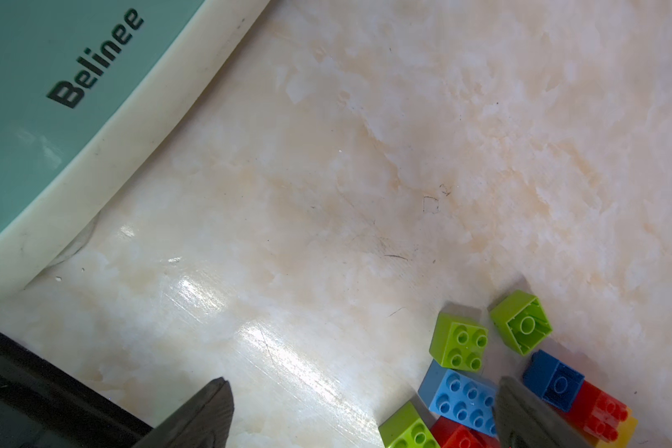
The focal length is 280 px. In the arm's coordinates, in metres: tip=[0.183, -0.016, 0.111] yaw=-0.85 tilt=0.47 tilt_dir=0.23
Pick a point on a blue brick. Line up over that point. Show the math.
Blue brick: pixel (459, 396)
Spot straight below the gripper: (325, 306)
Gap right in the image ≈ 0.095 m
Gap up in the image ≈ -0.065 m
Image right, in the arm's axes = (cos(yaw), sin(yaw)) = (cos(-0.85), sin(-0.85)) = (0.660, -0.751)
Image up, in the arm's axes = (-sin(yaw), cos(yaw)) = (0.751, 0.660)
Move = gap right × image right + gap up × image up = 0.095 × (0.660, -0.751) + (-0.065) × (0.751, 0.660) = (0.014, -0.114) m
New position = tip + move = (0.183, -0.016) + (0.014, -0.114) = (0.197, -0.130) m
Length of the move = √(0.014² + (-0.114)²) = 0.115 m
Lined up before moving (within 0.02 m)? 0.115 ≥ 0.02, so no
